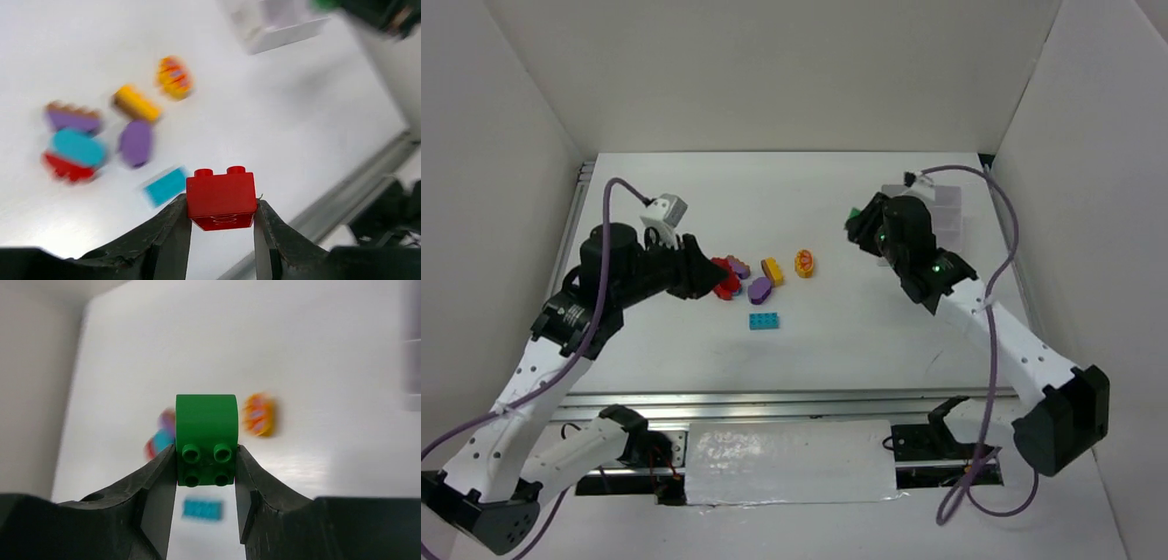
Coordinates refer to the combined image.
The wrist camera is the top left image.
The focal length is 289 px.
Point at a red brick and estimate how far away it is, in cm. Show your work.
Pixel: (221, 199)
Endpoints: (187, 201), (256, 195)
Span in pixels = √((256 − 187)² + (201 − 195)²) = 69 px
True span ≈ 3.2 cm
Depth = focal length × true span ÷ span in pixels = 289 × 3.2 ÷ 69 = 13.4 cm
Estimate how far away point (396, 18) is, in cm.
25.0
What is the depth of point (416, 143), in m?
0.74
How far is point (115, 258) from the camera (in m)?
0.07
